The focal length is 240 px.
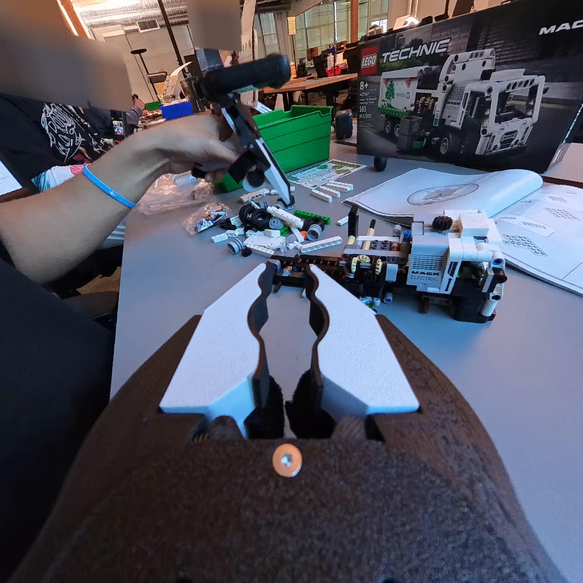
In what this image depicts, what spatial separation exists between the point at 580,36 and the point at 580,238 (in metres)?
0.248

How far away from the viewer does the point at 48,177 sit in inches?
27.59

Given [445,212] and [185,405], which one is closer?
[185,405]

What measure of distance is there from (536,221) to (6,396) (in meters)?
0.488

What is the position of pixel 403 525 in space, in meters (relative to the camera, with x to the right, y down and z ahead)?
(0.019, 0.040, 0.041)

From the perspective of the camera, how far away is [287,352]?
0.685 feet

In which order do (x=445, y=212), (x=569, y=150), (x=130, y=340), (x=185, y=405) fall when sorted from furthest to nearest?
(x=569, y=150) > (x=130, y=340) > (x=445, y=212) > (x=185, y=405)

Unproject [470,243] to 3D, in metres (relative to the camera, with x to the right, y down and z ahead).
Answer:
(0.126, -0.034, 0.173)

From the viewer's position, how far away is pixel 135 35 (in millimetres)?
4917

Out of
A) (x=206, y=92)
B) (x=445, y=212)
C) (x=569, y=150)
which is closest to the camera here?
(x=445, y=212)

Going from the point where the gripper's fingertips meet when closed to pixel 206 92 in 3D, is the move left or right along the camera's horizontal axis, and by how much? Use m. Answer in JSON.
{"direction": "left", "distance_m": 0.113}

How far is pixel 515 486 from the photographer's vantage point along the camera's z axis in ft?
0.410

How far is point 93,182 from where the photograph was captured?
0.321 m

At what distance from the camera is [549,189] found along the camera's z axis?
0.303 metres

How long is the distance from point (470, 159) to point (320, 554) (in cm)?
55.7

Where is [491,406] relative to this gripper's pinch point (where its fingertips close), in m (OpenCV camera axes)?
(0.126, 0.087, 0.001)

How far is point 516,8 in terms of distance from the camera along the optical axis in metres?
0.306

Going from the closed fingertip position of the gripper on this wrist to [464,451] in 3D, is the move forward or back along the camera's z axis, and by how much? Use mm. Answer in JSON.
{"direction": "back", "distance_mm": 98}

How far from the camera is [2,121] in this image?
0.647 metres

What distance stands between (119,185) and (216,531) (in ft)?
1.345

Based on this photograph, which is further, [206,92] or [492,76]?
[492,76]

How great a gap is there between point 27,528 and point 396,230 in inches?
12.93

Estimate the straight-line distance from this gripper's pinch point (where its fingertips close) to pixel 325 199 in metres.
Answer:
0.308

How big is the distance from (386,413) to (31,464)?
229mm

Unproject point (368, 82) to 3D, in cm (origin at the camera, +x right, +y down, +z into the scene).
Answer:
(15.3, -41.5, 48.7)

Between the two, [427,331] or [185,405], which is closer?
[185,405]

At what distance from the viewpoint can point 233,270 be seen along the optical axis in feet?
1.027
